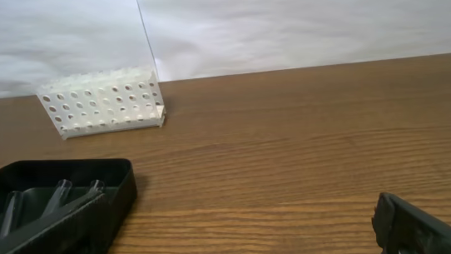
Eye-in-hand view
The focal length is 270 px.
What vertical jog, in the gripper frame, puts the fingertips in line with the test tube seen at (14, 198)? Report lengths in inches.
It's 7.0 inches down in the gripper's frame.
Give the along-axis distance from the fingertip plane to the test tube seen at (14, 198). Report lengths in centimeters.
Something like 18.5 centimeters.
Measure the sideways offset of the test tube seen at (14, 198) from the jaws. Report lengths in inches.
11.8 inches left, more or less.
